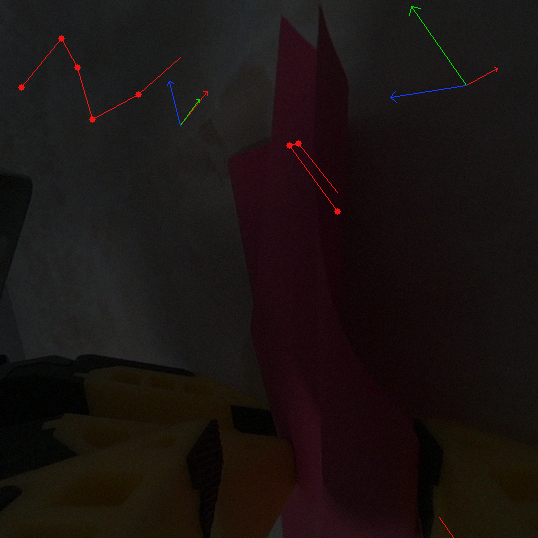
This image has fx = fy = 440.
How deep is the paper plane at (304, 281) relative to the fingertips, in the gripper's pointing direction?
2.7 cm.
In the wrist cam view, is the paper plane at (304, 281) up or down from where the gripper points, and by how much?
2.4 cm up.
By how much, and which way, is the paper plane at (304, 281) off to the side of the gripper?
0.3 cm to the left.
